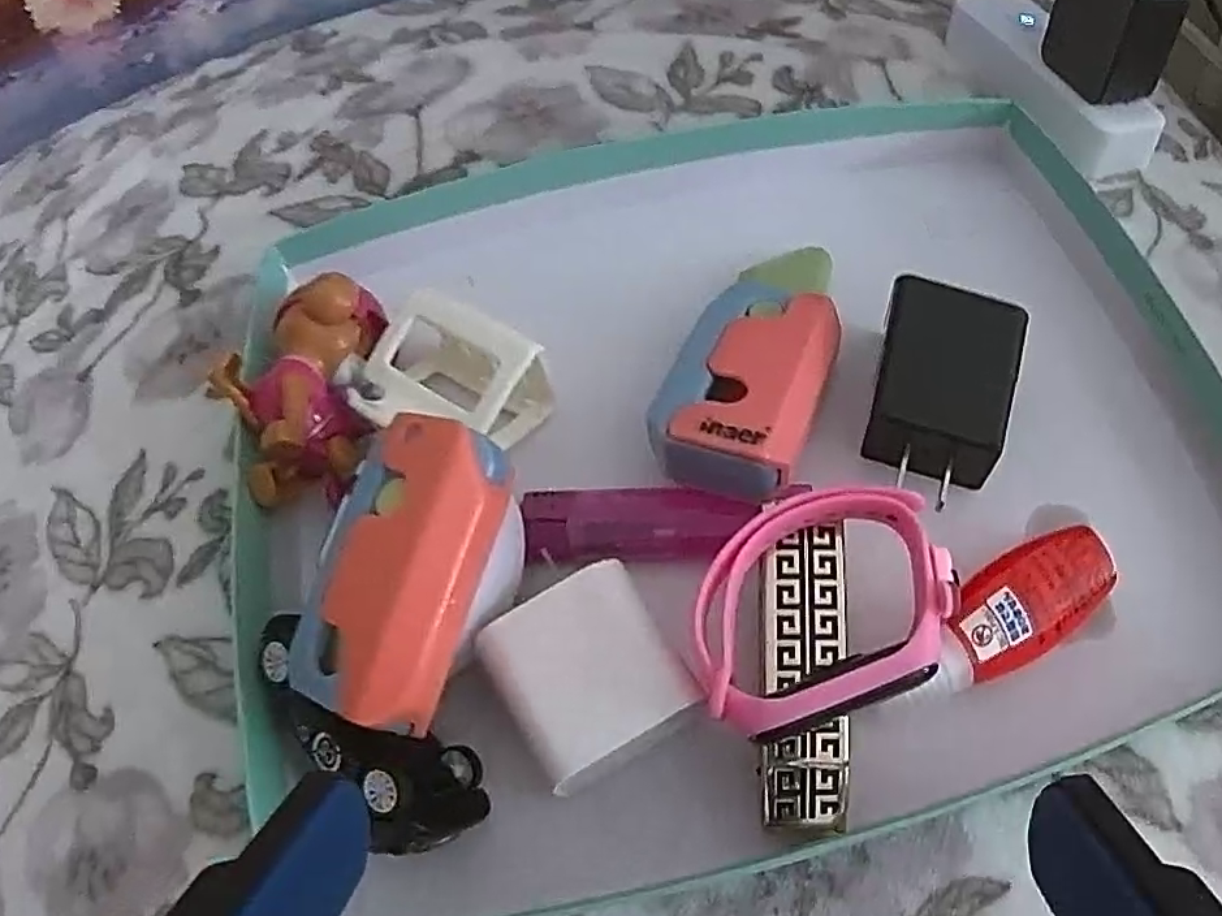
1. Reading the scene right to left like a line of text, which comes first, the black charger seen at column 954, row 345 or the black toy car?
The black charger.
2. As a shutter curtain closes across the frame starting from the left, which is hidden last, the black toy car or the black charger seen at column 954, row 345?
The black charger.
